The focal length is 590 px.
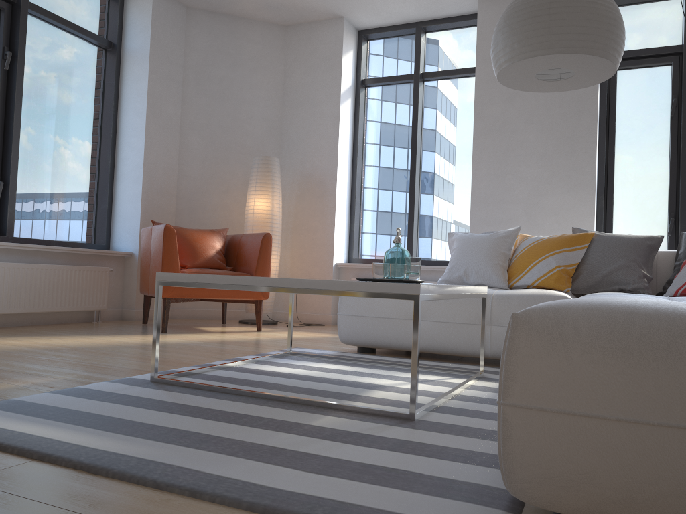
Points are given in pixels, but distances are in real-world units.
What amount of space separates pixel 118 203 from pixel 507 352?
4.88m

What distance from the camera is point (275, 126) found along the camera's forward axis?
19.7 ft

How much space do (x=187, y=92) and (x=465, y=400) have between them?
451 cm

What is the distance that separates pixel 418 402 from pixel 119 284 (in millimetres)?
3803

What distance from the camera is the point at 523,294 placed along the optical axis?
3.22 m

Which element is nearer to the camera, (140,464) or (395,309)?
(140,464)

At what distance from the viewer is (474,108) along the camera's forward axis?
5.20 metres

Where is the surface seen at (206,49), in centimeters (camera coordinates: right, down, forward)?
(-133, -202, 577)

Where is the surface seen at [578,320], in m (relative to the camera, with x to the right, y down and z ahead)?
(0.43, 0.12, 1.08)

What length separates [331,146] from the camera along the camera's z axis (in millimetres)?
5770

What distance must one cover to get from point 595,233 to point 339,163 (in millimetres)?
2685

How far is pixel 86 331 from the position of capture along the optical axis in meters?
4.17

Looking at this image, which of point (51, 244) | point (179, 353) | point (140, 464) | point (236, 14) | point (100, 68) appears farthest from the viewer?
point (236, 14)

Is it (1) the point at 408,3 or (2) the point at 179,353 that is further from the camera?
(1) the point at 408,3

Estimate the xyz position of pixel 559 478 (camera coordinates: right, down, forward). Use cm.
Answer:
(39, 39, 106)

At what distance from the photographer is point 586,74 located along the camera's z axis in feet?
9.18

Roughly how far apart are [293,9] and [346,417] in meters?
4.79

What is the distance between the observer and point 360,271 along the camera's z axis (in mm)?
5742

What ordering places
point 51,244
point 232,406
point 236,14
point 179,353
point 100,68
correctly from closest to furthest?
point 232,406, point 179,353, point 51,244, point 100,68, point 236,14

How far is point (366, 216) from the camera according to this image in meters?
6.08

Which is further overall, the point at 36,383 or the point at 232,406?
the point at 36,383

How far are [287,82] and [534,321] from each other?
17.5ft

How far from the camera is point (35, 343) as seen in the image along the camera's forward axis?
345cm
